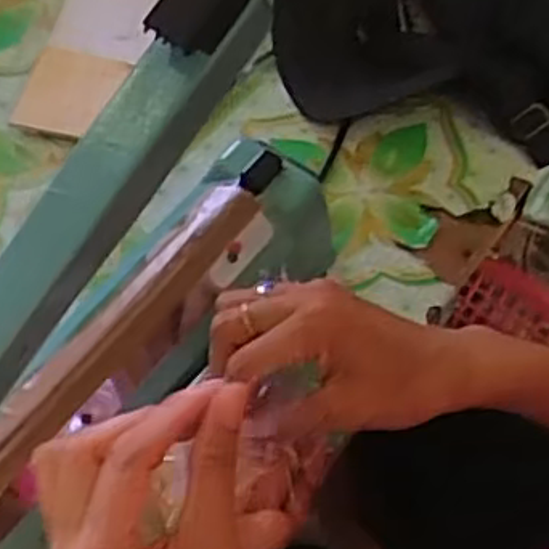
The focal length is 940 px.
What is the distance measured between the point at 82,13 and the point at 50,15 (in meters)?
0.03

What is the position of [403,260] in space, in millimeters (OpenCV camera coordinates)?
(81, -9, 598)

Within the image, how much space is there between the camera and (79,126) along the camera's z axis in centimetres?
64.1

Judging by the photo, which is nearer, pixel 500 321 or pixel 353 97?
pixel 353 97

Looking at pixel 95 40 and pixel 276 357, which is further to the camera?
pixel 95 40

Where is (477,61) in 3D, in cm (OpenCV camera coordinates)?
(13.2, -13.8, 61.9)

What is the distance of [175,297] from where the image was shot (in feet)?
1.64

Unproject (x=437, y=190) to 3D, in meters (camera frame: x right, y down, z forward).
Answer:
(0.106, -0.055, 0.621)

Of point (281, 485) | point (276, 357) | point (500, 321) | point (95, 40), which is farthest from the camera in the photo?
point (500, 321)

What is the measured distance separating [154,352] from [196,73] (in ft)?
0.61

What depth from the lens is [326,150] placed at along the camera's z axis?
25.39 inches

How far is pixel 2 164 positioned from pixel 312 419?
0.32 metres

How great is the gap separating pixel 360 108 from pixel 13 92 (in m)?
0.24

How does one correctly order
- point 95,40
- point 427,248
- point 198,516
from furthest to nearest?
point 95,40 > point 427,248 > point 198,516

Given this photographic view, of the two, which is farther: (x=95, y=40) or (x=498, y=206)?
(x=95, y=40)

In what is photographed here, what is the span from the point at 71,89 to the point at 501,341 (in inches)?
14.06

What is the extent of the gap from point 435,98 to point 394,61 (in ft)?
0.12

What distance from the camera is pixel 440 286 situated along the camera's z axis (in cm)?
58.8

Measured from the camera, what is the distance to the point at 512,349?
0.45 meters

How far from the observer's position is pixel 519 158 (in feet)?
2.09

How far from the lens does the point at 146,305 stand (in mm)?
489

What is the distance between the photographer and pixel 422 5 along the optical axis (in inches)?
25.66

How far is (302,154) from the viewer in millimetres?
648
